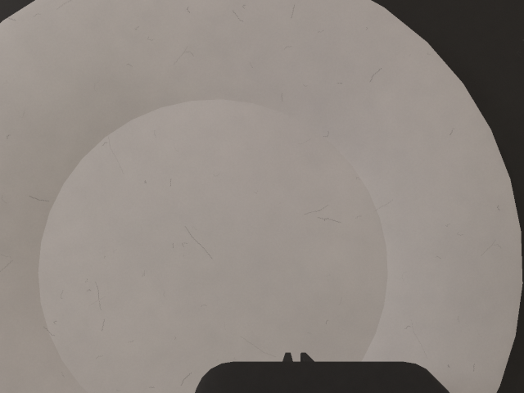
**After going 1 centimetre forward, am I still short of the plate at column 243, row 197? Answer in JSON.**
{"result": true}

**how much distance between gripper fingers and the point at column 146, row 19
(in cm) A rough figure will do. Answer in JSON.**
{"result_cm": 15}

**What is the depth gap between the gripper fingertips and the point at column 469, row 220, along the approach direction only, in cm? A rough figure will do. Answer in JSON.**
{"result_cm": 2}

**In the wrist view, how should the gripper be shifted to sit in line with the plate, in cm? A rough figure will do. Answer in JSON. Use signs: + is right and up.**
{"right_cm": -2, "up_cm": 6}

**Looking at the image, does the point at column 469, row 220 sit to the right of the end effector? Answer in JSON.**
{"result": true}

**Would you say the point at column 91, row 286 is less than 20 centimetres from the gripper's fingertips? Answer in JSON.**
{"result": true}

